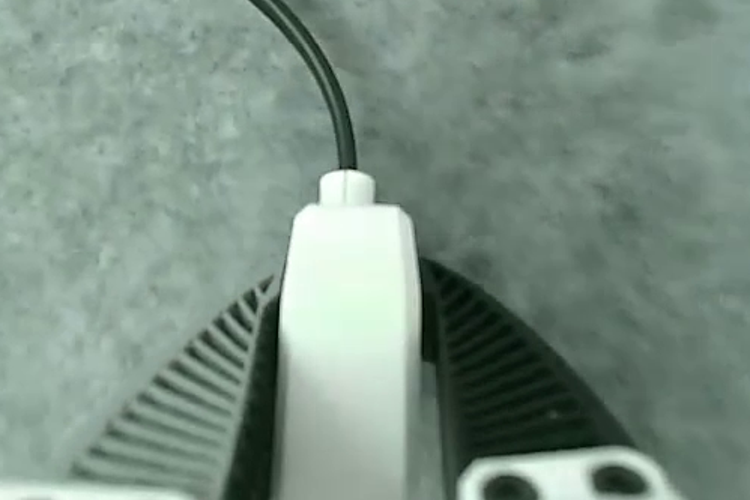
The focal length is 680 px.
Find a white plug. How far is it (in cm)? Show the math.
Position in the image: (346, 329)
Endpoints: (280, 345), (420, 352)
Apparent size = sqrt((420 - 280)**2 + (352 - 345)**2) = 140 px
Physical size ~ 2.1 cm
Depth = focal length * physical size / apparent size = 680 * 2.1 / 140 = 10.2 cm
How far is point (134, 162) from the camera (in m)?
0.14
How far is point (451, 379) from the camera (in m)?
0.09
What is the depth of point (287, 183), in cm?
13.6
